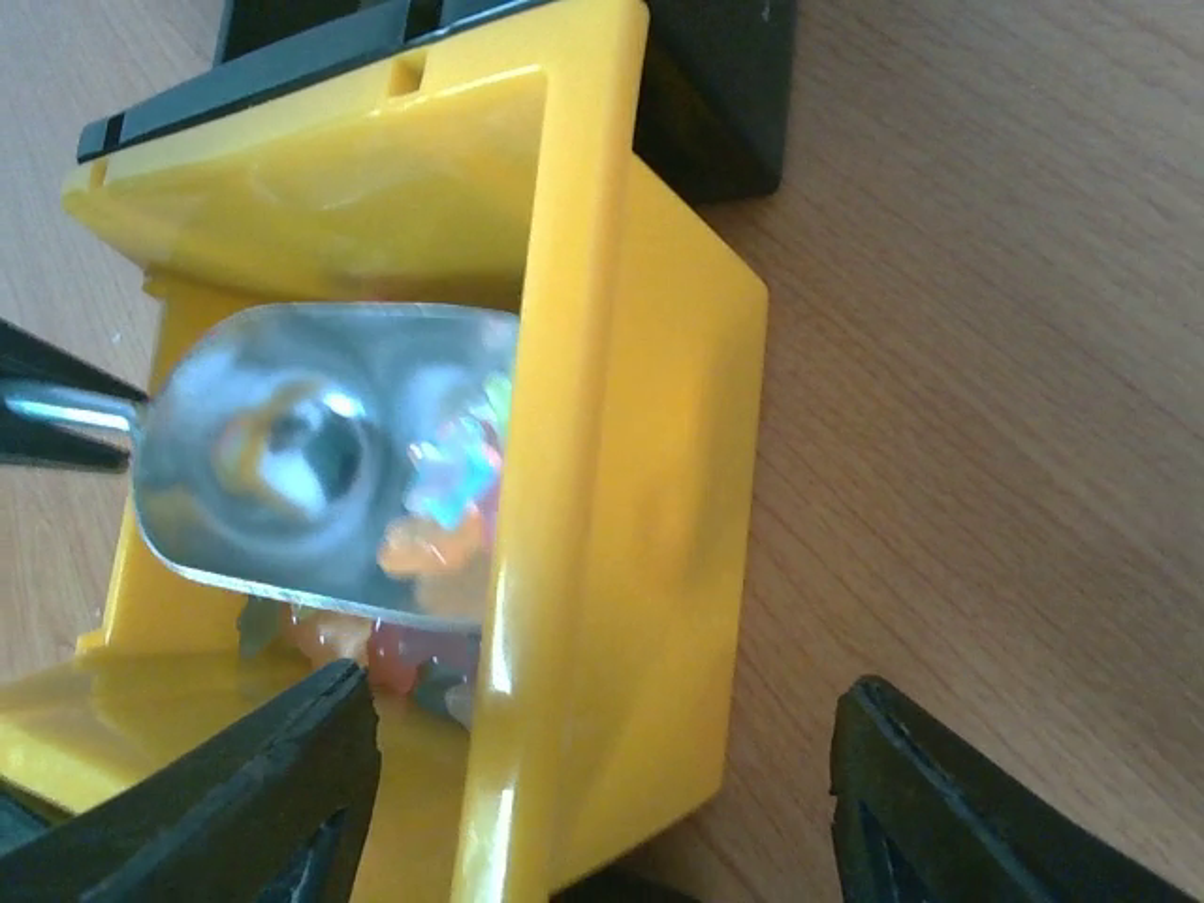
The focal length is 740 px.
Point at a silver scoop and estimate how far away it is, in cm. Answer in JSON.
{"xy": [273, 471], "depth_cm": 15.0}
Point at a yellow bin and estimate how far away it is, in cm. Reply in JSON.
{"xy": [465, 170], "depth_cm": 11.4}
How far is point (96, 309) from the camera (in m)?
0.316
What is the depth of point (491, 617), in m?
0.084
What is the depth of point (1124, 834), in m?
0.109
